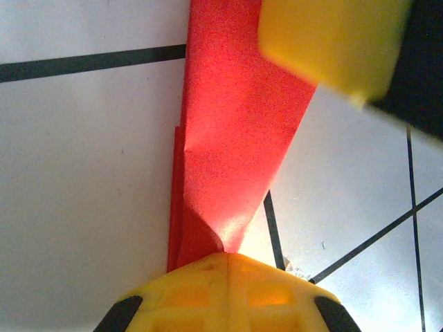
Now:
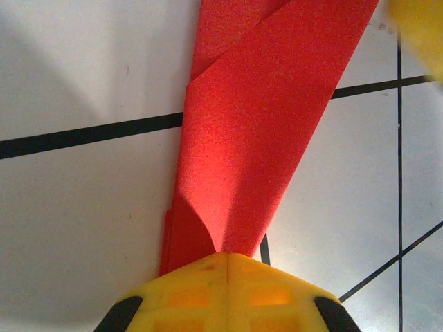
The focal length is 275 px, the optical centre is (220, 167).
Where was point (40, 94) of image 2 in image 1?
[16, 19]
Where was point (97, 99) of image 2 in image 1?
[78, 28]
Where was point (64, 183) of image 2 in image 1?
[50, 115]
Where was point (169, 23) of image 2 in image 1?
out of view
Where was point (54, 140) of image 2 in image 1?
[36, 70]
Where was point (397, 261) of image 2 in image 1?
[411, 218]
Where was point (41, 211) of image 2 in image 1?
[29, 143]
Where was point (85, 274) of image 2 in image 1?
[79, 212]
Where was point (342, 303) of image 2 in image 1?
[355, 258]
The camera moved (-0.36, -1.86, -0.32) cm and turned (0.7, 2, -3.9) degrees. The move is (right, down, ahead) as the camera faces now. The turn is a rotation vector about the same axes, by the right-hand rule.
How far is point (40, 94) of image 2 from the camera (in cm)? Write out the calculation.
Same point in image 1: (16, 19)
Lens distortion: small
Without the rotation = (16, 19) rotated by (-0.7, -2, 3.9) degrees = (13, 5)
Disparity in y = 5 - 94 = -89 px
Pixels from centre = 5 - 167 = -162 px
Depth = (focal length * move down - pixels from centre * move ahead) / disparity = (275 * (-1.86) - (-162) * (-0.32)) / (-89) = (-511.5 - 51.84) / (-89) = -563.34 / (-89) = 6.3 cm
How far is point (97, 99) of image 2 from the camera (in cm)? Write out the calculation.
Same point in image 1: (78, 28)
Lens distortion: small
Without the rotation = (78, 28) rotated by (-0.7, -2, 3.9) degrees = (76, 20)
Disparity in y = 20 - 99 = -79 px
Pixels from centre = 20 - 167 = -147 px
Depth = (focal length * move down - pixels from centre * move ahead) / disparity = (275 * (-1.86) - (-147) * (-0.32)) / (-79) = (-511.5 - 47.04) / (-79) = -558.54 / (-79) = 7.1 cm
